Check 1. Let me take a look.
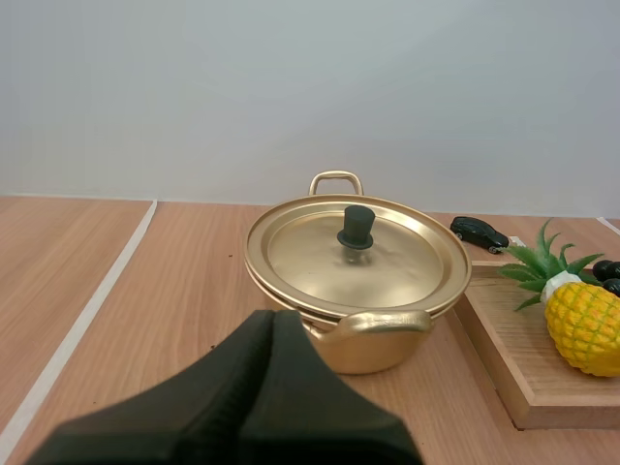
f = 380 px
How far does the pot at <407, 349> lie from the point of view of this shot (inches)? 10.4 inches
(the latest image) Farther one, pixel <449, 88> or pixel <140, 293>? pixel <449, 88>
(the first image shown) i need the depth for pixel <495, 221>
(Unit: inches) 20.0 inches
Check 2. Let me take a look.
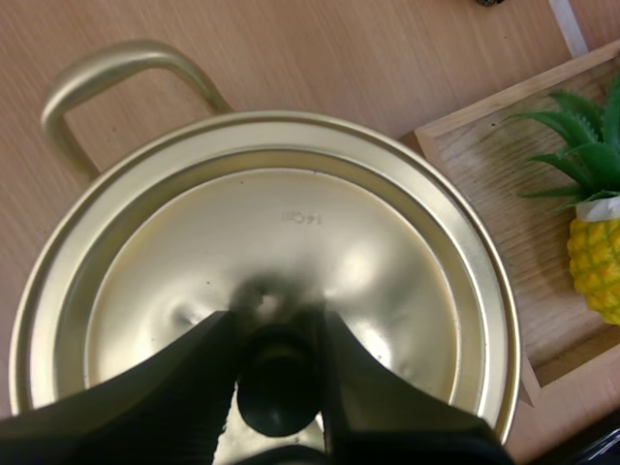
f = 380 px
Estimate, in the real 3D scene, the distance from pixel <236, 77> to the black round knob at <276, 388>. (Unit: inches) 6.3 inches
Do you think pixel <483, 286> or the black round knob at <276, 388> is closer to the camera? the black round knob at <276, 388>
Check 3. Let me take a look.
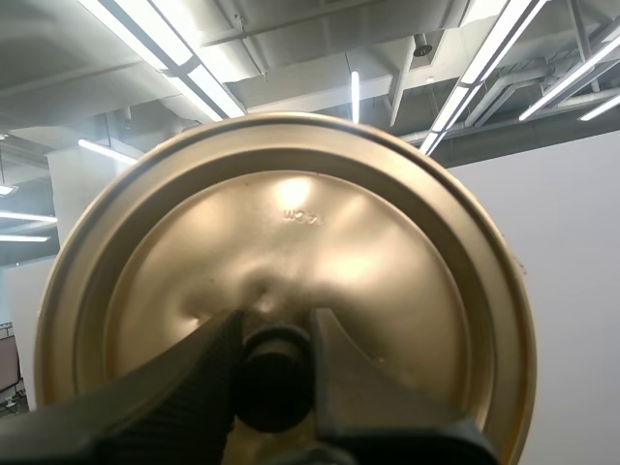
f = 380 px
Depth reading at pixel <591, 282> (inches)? 17.5 inches
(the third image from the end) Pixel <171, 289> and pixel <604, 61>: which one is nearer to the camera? pixel <171, 289>
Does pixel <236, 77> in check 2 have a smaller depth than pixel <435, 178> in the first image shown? yes
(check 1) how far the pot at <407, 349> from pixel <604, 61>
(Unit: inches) 16.4 inches
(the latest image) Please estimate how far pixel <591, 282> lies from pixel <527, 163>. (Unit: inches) 6.3 inches
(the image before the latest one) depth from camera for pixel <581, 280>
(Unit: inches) 7.6 inches
